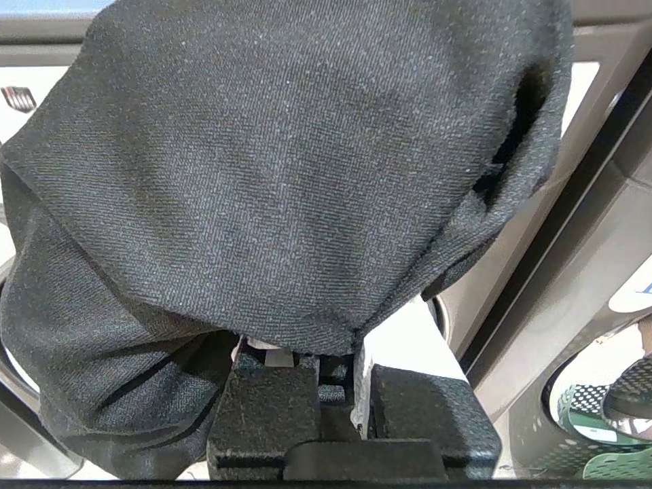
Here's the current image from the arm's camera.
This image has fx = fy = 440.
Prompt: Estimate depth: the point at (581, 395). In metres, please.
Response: Close to 0.640 m.

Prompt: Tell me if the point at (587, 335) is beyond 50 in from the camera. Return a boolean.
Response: False

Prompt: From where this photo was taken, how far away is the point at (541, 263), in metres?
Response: About 0.508 m from the camera.

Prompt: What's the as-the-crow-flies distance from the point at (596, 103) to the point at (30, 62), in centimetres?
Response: My estimate is 37.5 cm.

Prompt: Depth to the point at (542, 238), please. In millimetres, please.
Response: Roughly 493 mm from the viewpoint.

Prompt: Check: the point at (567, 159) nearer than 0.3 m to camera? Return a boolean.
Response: False

